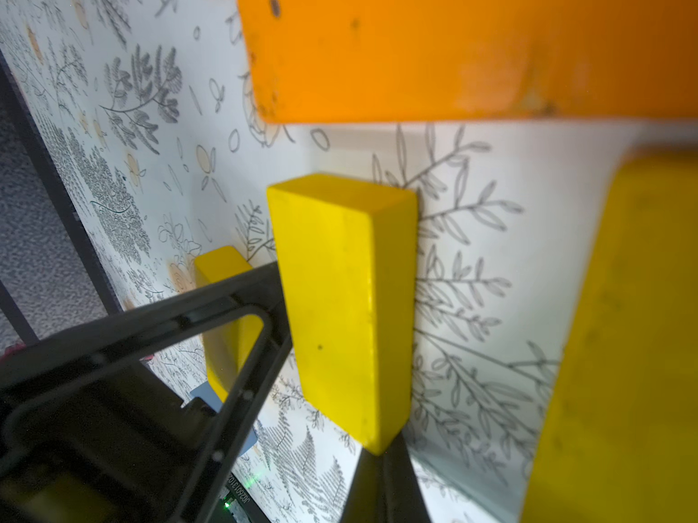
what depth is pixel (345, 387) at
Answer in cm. The camera is 7.4 centimeters from pixel (345, 387).
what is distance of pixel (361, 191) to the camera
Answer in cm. Approximately 6.0 centimeters.
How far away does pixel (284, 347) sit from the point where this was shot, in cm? The camera is 8.8 centimeters from pixel (284, 347).
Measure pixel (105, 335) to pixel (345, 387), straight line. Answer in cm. Estimated: 5.6 centimeters.
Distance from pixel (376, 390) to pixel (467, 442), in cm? Estimated: 2.8 centimeters.
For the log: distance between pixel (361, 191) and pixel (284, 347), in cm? I'd say 4.9 centimeters.
